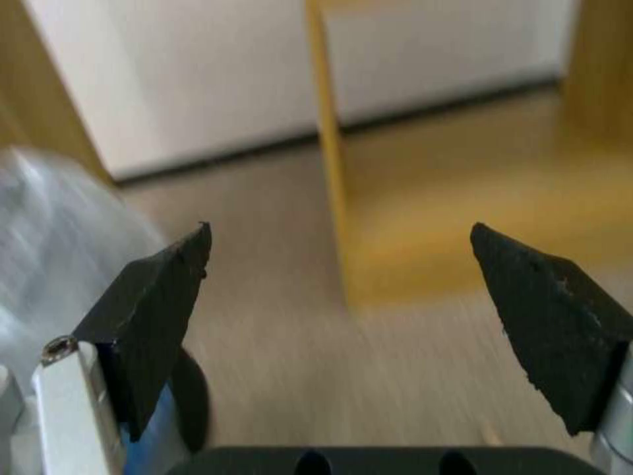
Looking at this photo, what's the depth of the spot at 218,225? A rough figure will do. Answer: The picture puts the spot at 218,225 at a depth of 844 mm.
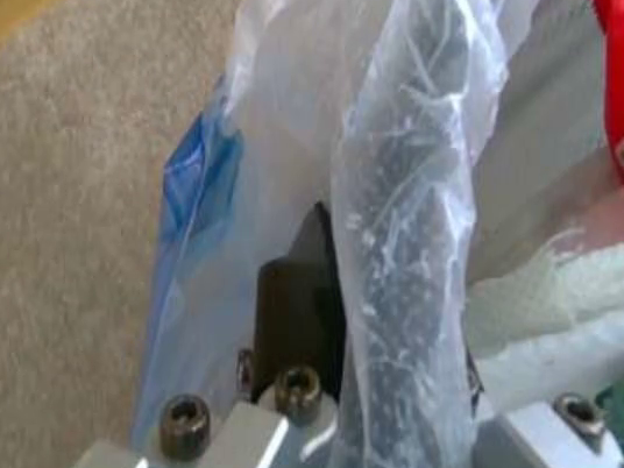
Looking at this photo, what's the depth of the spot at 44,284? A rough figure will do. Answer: The picture puts the spot at 44,284 at a depth of 421 mm.
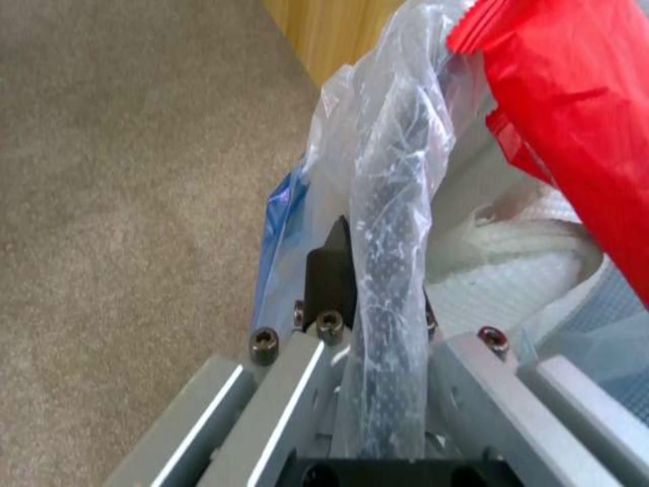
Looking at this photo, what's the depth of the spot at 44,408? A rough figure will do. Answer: The picture puts the spot at 44,408 at a depth of 373 mm.
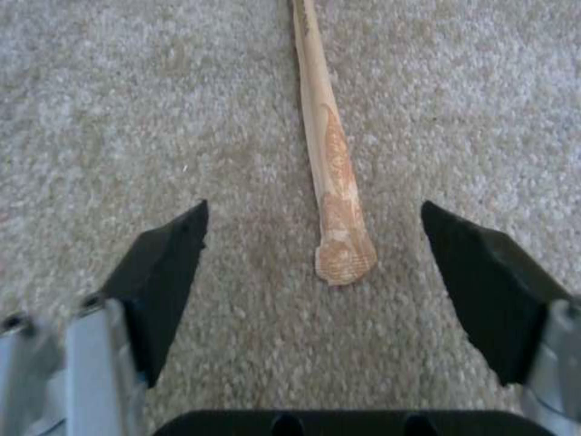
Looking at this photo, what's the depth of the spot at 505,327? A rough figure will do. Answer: The picture puts the spot at 505,327 at a depth of 82 mm.
